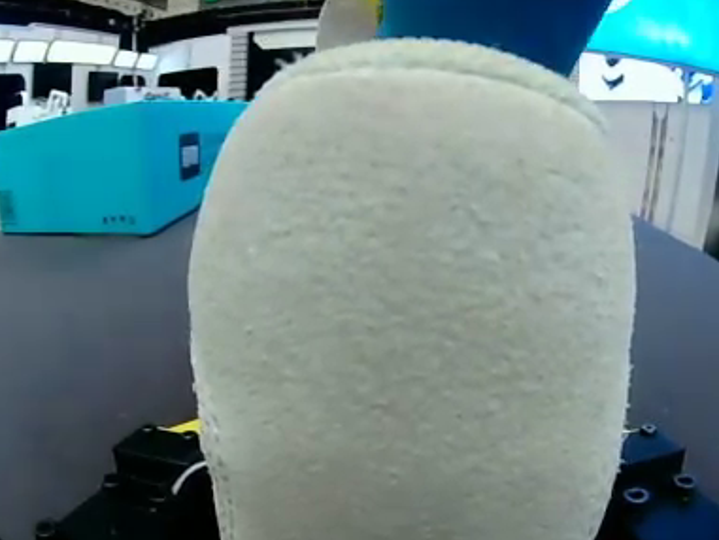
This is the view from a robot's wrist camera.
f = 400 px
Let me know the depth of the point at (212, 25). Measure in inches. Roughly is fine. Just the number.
207

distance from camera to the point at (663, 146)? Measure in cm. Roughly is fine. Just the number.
271

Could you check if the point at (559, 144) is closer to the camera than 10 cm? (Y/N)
Y.

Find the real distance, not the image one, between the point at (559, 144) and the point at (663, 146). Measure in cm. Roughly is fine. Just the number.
395

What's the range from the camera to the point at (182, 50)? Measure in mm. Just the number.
5404

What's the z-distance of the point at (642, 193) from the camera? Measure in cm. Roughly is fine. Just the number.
306

